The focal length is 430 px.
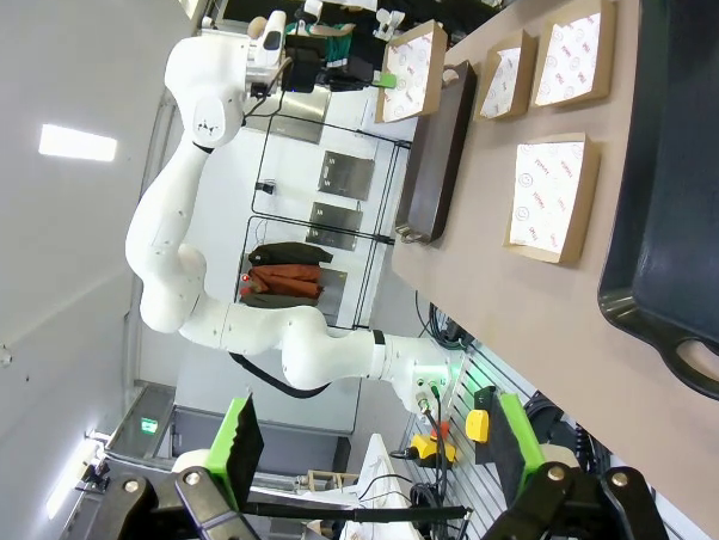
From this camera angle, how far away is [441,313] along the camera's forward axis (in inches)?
41.08

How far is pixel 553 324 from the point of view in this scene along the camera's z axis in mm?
455

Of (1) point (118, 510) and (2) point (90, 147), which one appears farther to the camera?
(2) point (90, 147)

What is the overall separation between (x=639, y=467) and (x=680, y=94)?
13.01 inches

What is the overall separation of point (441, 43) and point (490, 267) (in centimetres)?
33.9

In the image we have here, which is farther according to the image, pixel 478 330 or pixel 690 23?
pixel 478 330

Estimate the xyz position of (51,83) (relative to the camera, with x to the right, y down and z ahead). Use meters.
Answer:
(-1.741, -1.074, 1.851)

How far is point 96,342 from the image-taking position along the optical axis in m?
3.114

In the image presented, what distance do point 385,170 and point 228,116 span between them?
13.021ft

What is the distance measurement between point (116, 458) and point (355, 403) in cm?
262.4

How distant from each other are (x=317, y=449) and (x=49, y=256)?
11.928 ft

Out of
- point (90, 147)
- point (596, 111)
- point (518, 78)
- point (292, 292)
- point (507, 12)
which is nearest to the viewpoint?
point (596, 111)

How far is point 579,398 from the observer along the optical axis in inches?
15.13

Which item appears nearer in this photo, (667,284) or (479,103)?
(667,284)

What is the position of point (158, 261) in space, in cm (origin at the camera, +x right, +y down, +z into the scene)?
(-34.3, -1.7, 68.5)

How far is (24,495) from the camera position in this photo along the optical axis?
6.237 feet

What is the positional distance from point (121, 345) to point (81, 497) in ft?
5.138

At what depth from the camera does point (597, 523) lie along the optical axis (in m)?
0.079

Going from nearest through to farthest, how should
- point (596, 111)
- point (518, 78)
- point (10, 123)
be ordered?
point (596, 111)
point (518, 78)
point (10, 123)

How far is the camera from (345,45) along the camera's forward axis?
2.596 meters

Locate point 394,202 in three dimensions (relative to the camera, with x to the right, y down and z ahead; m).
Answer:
(0.370, -0.712, 4.517)

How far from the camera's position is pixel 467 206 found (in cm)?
74.5

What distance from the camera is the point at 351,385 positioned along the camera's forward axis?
15.236 ft
